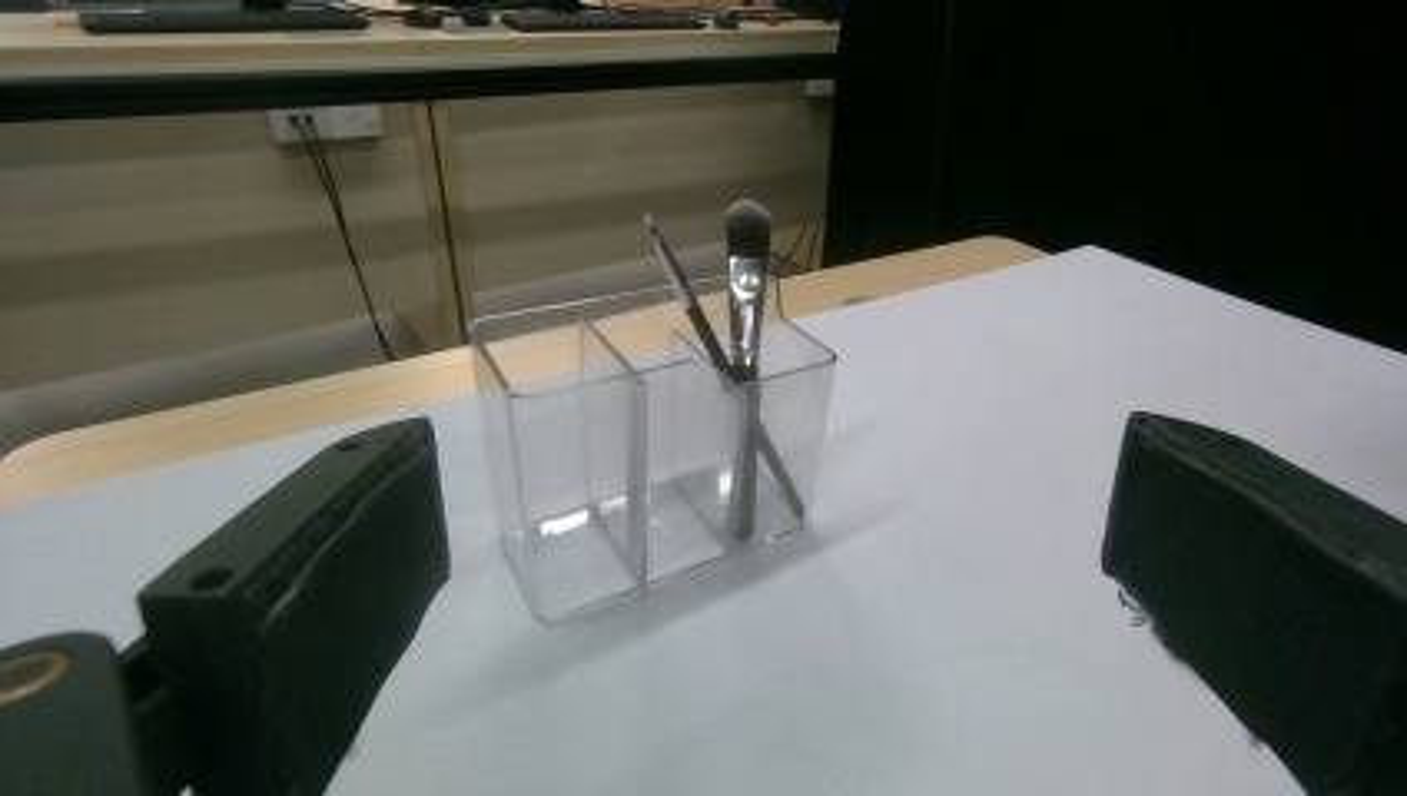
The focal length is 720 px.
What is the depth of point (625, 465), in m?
0.25
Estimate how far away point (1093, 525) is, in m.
0.33
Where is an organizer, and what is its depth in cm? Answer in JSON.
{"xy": [652, 456], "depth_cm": 25.3}
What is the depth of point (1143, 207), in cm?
110.2
